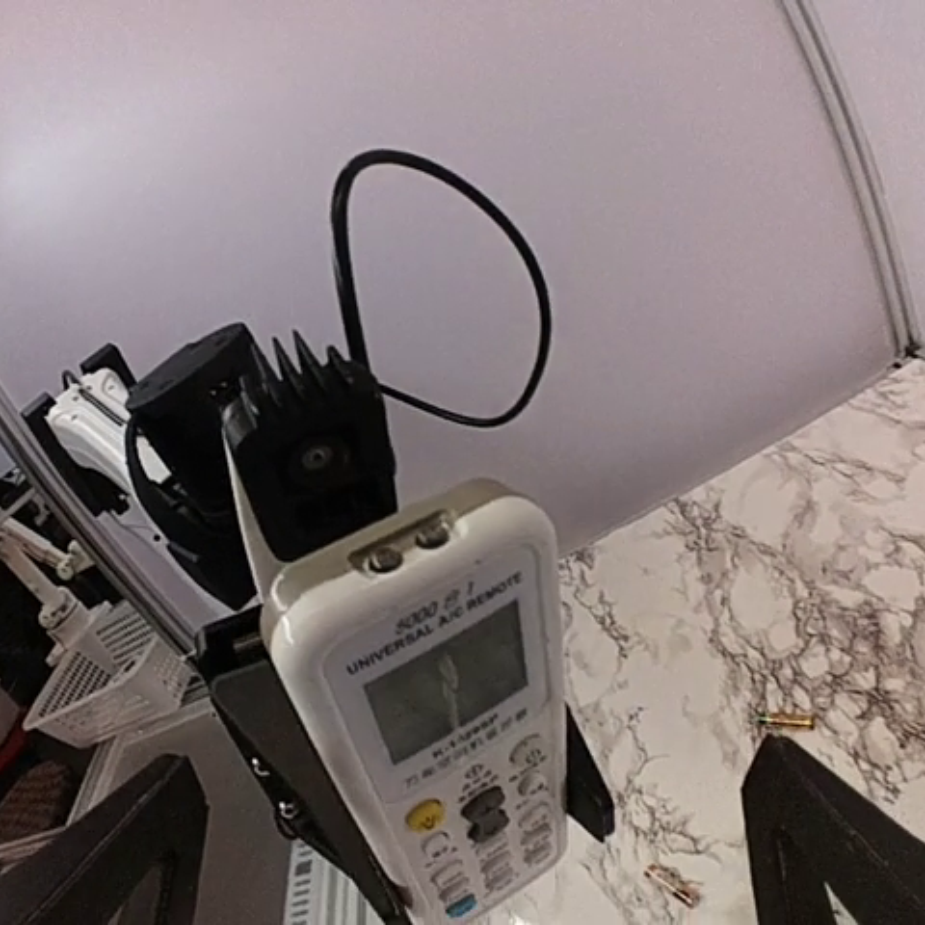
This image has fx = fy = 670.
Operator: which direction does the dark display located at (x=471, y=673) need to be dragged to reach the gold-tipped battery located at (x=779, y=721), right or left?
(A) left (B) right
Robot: (B)
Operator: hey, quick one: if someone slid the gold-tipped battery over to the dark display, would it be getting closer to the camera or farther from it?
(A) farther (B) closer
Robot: (B)
